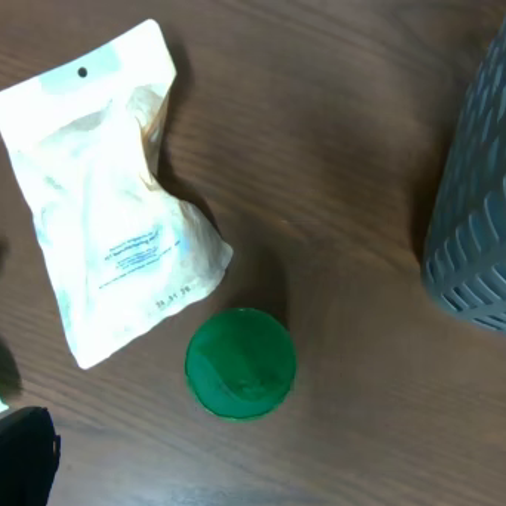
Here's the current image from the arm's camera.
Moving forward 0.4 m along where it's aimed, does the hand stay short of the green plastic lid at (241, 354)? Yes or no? no
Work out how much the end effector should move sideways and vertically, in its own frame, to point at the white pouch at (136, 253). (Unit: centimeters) The gripper should go 10.8 cm to the left and 6.6 cm down.
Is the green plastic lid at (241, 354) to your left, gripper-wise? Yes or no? yes
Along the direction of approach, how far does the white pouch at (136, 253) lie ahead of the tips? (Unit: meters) 0.232 m forward.
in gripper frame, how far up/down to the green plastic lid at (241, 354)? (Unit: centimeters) You'd move 9.7 cm down.
